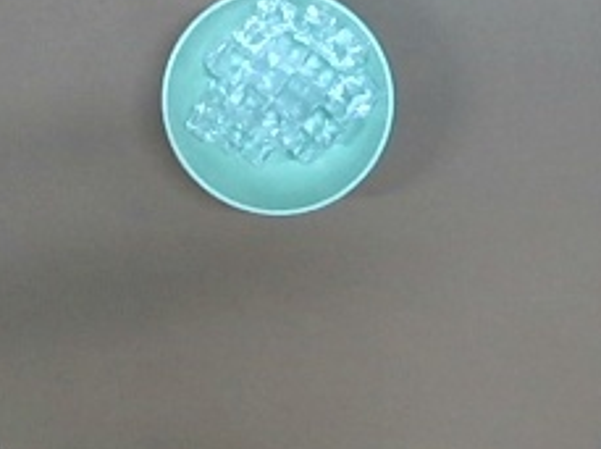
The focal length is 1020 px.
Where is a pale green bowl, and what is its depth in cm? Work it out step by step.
Pixel: (290, 187)
Endpoints: (164, 101), (392, 101)
Size in the image = 392 - 164 = 228 px
Real size: about 13.4 cm
Distance from the camera = focal length * real size / size in the image = 1020 * 13.4 / 228 = 59.9 cm
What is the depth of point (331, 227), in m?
0.648
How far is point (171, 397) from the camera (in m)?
0.660
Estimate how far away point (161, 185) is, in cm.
64.3
